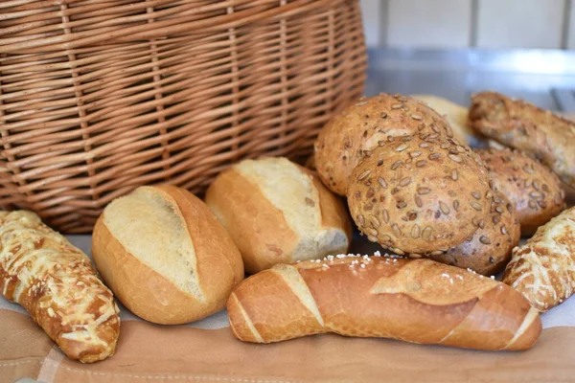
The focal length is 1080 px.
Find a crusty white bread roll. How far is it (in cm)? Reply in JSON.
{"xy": [382, 304], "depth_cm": 68.5}
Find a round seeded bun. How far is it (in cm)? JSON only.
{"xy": [370, 133], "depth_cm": 74.9}
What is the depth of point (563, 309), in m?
0.720
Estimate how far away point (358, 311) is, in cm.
68.6
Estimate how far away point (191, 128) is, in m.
0.808
